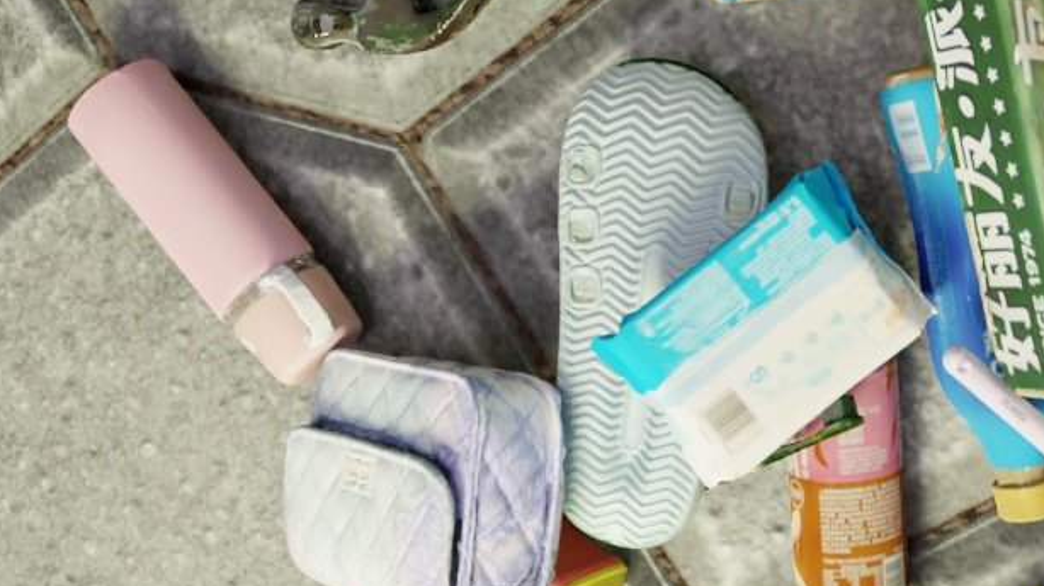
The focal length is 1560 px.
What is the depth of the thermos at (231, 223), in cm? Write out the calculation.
Opposite edges: (100, 77), (326, 358)
Actual size parallel to the image plane ≈ 20.3 cm
Size in pixels = √((326 − 100)² + (358 − 77)²) = 361 px
Depth = focal length × actual size / size in pixels = 1560 × 20.3 / 361 = 87.7 cm
